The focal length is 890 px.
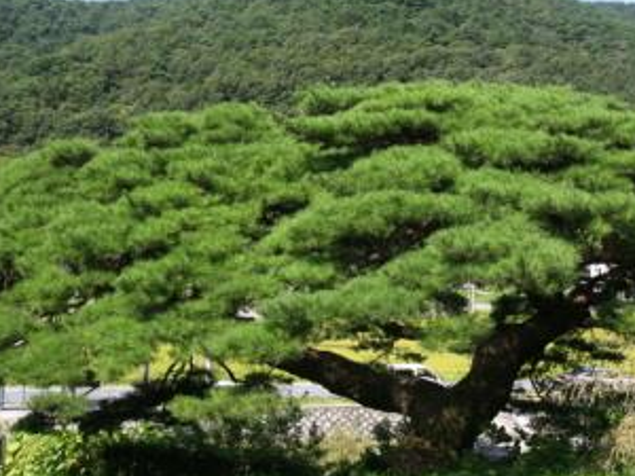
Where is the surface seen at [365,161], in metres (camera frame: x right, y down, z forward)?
(0.42, -0.67, 7.79)

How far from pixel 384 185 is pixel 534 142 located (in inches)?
52.9

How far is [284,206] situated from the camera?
8364 mm

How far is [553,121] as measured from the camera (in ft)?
26.3

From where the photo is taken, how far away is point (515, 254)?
249 inches

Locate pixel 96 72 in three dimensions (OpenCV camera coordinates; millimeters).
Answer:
(-14219, -10636, 56827)

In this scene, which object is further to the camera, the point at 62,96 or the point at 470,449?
the point at 62,96

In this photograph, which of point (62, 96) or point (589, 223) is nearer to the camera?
point (589, 223)

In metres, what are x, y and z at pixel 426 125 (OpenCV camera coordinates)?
(1.04, -1.07, 8.40)

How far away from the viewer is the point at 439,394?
8.73 m

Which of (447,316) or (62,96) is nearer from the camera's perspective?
(447,316)

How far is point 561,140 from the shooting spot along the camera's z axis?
7722 millimetres

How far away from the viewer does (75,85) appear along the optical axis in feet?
184

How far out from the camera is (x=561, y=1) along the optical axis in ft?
218

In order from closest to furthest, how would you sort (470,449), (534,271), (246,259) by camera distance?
(534,271) → (246,259) → (470,449)

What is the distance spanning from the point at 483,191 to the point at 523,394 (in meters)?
3.42

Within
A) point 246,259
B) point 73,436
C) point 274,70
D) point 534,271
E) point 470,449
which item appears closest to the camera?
point 534,271

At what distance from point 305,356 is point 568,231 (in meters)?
2.89

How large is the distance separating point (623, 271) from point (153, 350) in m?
4.49

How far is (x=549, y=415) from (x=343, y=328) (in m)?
2.98

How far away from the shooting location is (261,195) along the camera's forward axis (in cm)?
821

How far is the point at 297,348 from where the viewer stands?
263 inches

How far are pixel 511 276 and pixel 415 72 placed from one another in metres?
41.4
